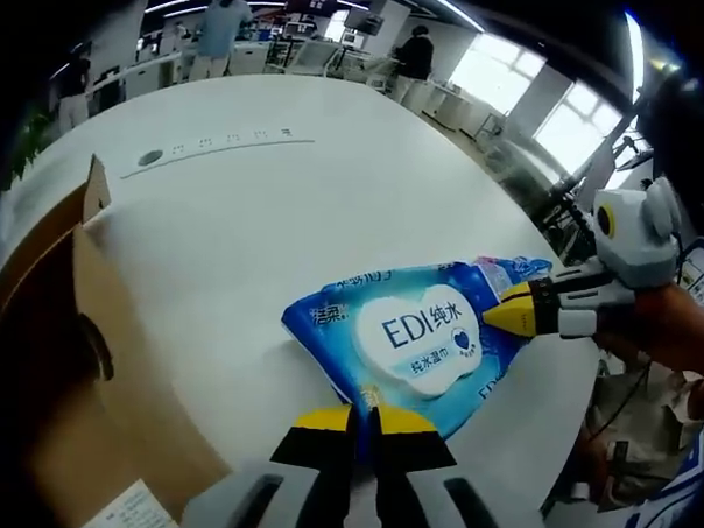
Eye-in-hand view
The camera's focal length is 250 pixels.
Is the white round table at 273,210 more remote from the camera than the point at 486,247?
Answer:
no
Is the point at 267,208 more remote from the camera than the point at 380,336?
Answer:
yes
Is the point at 492,358 more remote from the camera than the point at 575,245?
Answer:
no
Is the point at 405,142 more remote from the camera than the point at 219,312?
Answer:
yes
How far is the white round table at 273,210 to the point at 267,208? Report lengths in millimetres.
Answer:
7
What's the 3D distance the point at 486,247 to the point at 380,336? Report lengths in millimetres.
Answer:
254
How far from the point at 575,245 is the point at 219,312? Report lengths in millimetres.
Answer:
1871
